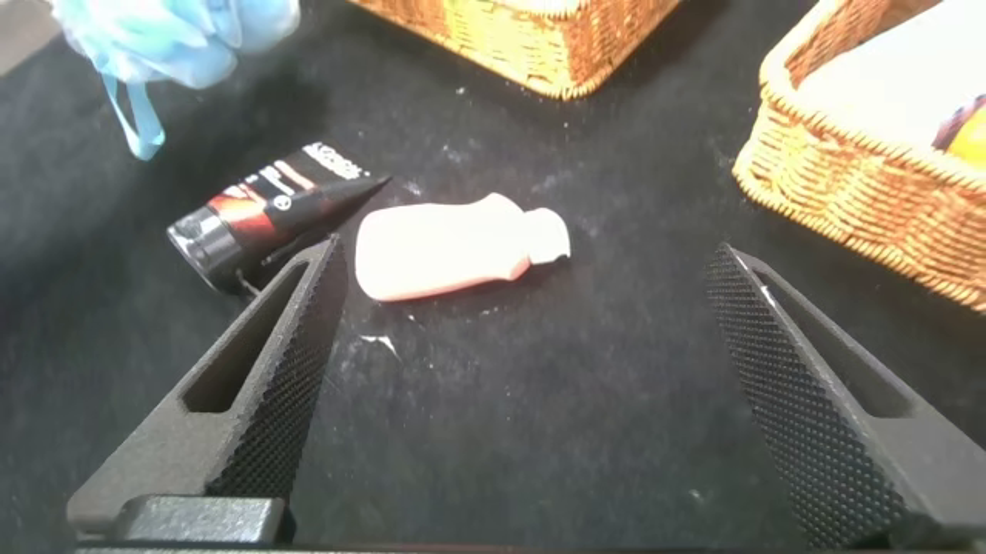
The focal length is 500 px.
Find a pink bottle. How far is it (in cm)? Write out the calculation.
Position in the image: (455, 245)
Edges: (455, 205), (466, 286)
Size in pixels = sqrt((466 - 455)**2 + (286 - 205)**2) = 82 px
True size ~ 4.7 cm
Distance = focal length * true size / size in pixels = 500 * 4.7 / 82 = 28.7 cm
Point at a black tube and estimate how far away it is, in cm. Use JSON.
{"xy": [270, 216], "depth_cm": 30.5}
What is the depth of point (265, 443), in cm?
8.3
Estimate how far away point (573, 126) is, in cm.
31.9
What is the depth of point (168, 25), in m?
0.307
